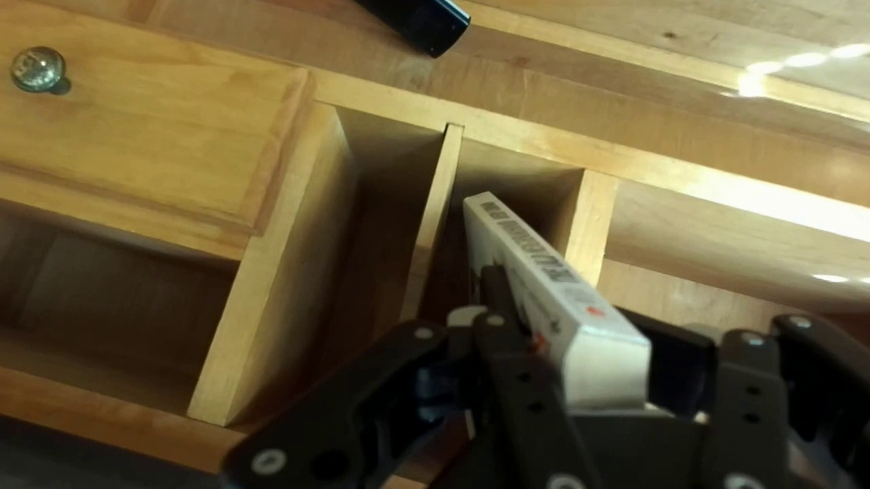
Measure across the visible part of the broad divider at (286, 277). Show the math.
Actual size ~ 15.8 cm
Edges: (231, 424), (343, 129)
Size in the image = sqrt((343 - 231)**2 + (424 - 129)**2) = 316 px
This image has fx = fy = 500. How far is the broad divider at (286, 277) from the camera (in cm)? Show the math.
Distance = focal length * actual size / size in the image = 500 * 15.8 / 316 = 25.0 cm
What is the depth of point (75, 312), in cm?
36.1
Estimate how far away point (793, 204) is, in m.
0.249
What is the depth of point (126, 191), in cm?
21.9
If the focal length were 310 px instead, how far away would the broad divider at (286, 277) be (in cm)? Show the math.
Distance = focal length * actual size / size in the image = 310 * 15.8 / 316 = 15.5 cm
